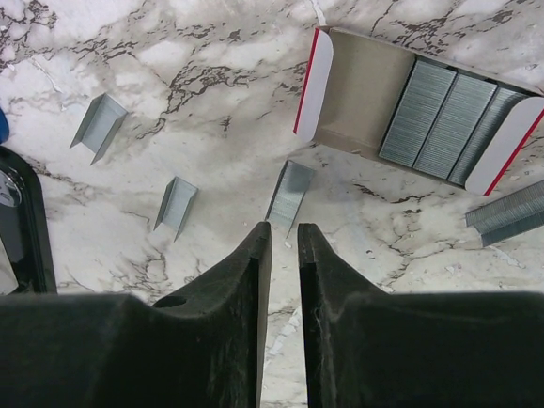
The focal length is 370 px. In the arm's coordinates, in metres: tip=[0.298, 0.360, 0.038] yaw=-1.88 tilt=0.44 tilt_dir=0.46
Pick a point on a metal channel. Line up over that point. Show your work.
Metal channel: at (430, 81)
Going straight down, the gripper lands at: (300, 201)
Gap right in the picture ≈ 0.046 m
Gap up in the picture ≈ 0.061 m
Picture right, in the arm's axes = (cos(yaw), sin(yaw)) = (cos(-1.88), sin(-1.88)) = (-0.304, -0.953)
Picture up, in the arm's axes = (-sin(yaw), cos(yaw)) = (0.953, -0.304)
Move = gap right · picture right + gap up · picture up = 0.046 · (-0.304, -0.953) + 0.061 · (0.953, -0.304) = (0.044, -0.062) m
Target = tip + move = (0.298, 0.360) + (0.044, -0.062) = (0.342, 0.298) m
Length of the move = √(0.044² + (-0.062)²) = 0.076 m
Lined up before the move (within 0.02 m)? 0.076 ≥ 0.02, so no
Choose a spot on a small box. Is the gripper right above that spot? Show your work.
Small box: at (358, 76)
Going straight down, the gripper lands at: (300, 201)
Gap right in the picture ≈ 0.021 m
Gap up in the picture ≈ 0.058 m
Picture right, in the arm's axes = (cos(yaw), sin(yaw)) = (cos(-1.88), sin(-1.88)) = (-0.304, -0.953)
Picture up, in the arm's axes = (-sin(yaw), cos(yaw)) = (0.953, -0.304)
Move = gap right · picture right + gap up · picture up = 0.021 · (-0.304, -0.953) + 0.058 · (0.953, -0.304) = (0.049, -0.038) m
Target = tip + move = (0.298, 0.360) + (0.049, -0.038) = (0.347, 0.322) m
Length of the move = √(0.049² + (-0.038)²) = 0.062 m
Lined up (within 0.02 m)? 0.062 ≥ 0.02, so no
